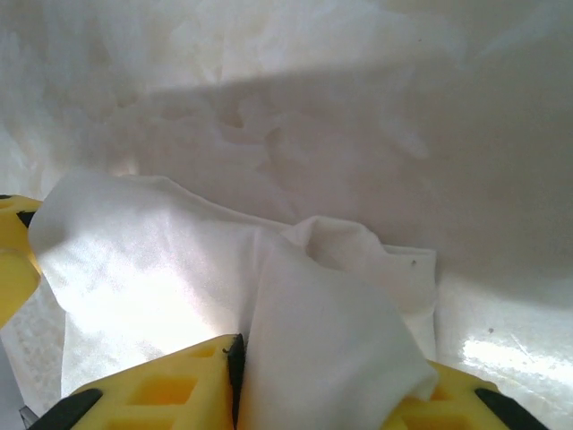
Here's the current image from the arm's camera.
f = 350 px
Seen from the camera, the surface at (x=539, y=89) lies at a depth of 80 mm.
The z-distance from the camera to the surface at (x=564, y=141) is 80 mm.
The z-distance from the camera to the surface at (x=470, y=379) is 67 mm.
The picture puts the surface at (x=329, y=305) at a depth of 71 mm.
